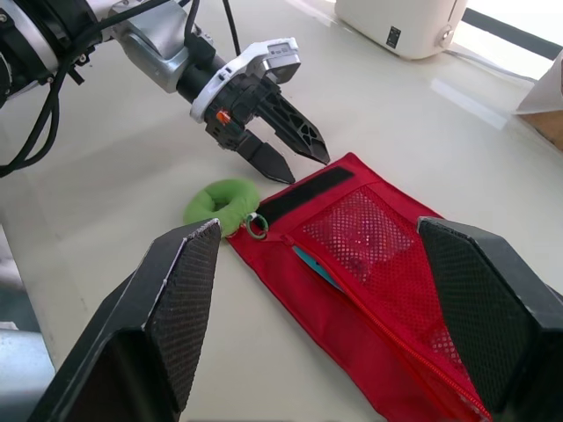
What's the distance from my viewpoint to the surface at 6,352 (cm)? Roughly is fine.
37 cm
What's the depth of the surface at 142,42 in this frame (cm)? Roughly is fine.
29 cm
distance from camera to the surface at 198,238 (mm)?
84 mm
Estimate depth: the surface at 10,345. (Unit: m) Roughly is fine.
0.37 m
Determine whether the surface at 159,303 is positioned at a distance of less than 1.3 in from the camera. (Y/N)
N
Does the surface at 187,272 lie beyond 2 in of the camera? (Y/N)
Y
